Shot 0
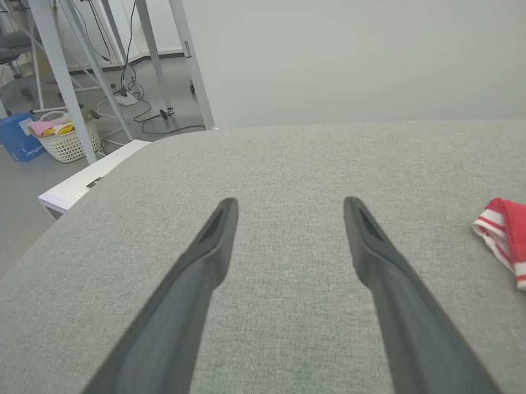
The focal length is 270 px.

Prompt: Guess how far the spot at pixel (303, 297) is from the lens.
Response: Around 0.189 metres.

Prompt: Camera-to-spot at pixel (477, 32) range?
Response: Around 0.447 metres.

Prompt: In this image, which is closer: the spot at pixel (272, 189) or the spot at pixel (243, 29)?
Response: The spot at pixel (272, 189).

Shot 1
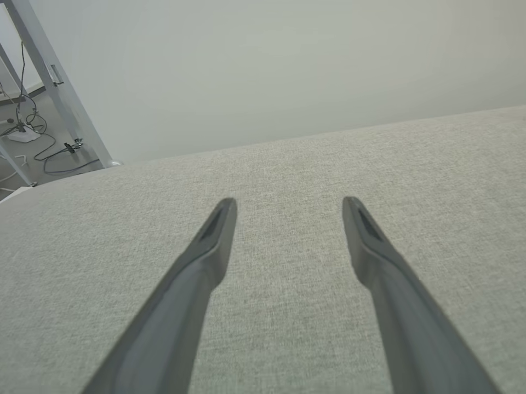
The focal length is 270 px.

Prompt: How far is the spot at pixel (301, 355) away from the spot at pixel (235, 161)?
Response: Around 0.218 metres.

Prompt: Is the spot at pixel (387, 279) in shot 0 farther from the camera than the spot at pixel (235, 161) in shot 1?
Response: No.

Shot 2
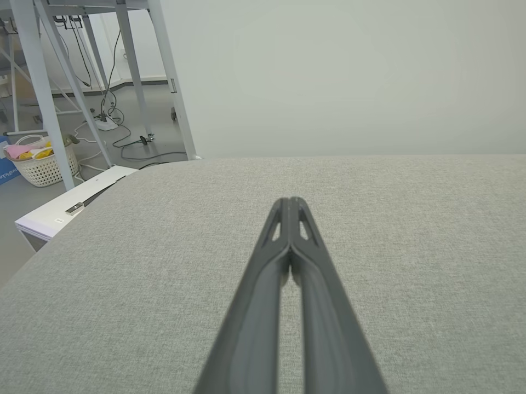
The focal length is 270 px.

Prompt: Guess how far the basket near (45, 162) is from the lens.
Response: Around 1.227 metres.

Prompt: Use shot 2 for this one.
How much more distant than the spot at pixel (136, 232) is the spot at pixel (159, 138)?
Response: Around 1.297 metres.

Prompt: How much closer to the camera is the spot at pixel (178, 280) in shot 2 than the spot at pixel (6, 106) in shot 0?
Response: 1.909 metres.

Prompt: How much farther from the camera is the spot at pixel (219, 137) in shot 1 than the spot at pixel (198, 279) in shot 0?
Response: 0.508 metres.

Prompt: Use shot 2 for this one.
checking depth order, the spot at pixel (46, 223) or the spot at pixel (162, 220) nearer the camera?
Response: The spot at pixel (162, 220).

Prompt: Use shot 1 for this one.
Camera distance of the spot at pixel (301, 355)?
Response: Around 0.134 metres.

